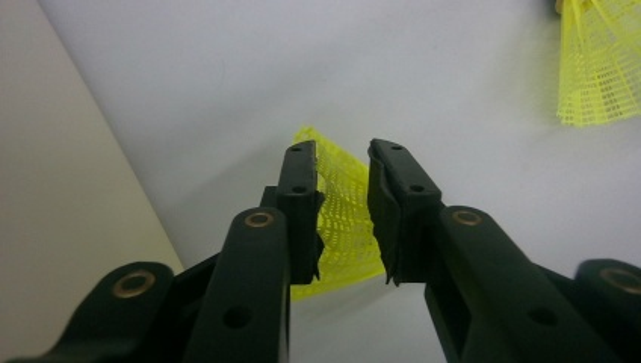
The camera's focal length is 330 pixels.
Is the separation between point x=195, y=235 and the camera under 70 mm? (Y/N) N
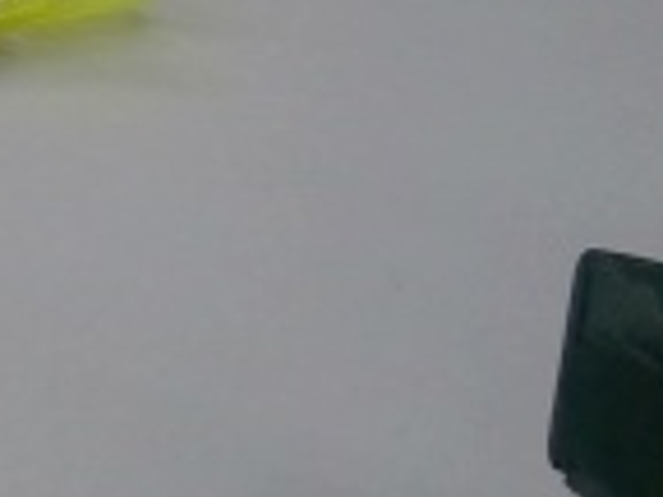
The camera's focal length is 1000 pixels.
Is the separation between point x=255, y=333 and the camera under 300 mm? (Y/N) Y
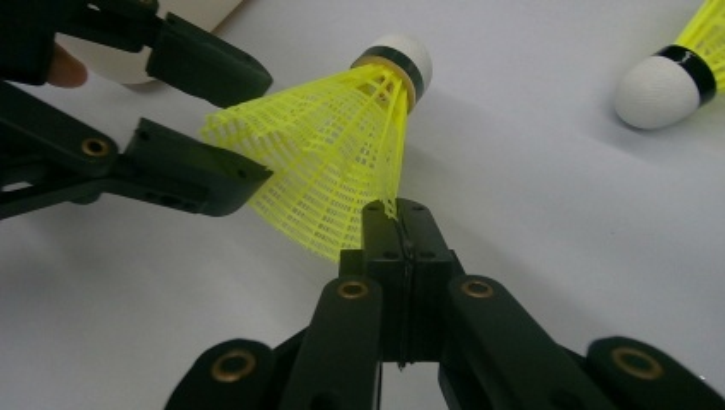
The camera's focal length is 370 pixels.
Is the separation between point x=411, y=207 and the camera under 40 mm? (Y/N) N
